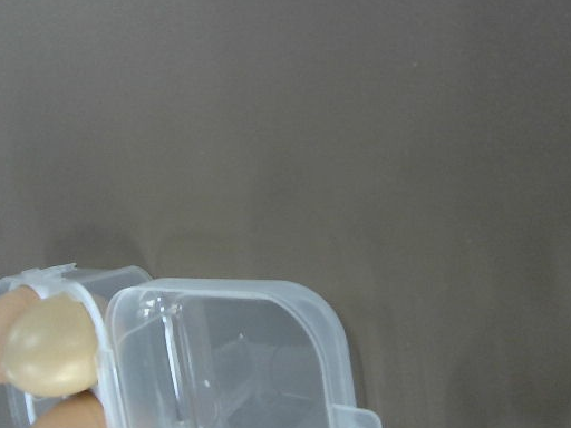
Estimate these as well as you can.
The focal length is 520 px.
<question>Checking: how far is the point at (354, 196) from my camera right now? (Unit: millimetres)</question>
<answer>Maybe 168 mm.</answer>
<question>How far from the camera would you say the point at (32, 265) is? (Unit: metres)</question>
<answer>Around 0.319 m.</answer>
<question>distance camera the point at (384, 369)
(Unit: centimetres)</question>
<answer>Approximately 17.3 cm.</answer>
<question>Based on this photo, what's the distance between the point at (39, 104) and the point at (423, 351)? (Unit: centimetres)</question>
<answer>About 23.7 cm apart.</answer>
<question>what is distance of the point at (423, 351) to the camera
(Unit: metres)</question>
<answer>It's 0.163 m away.</answer>
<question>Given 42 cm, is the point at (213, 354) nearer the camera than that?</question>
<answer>Yes.</answer>
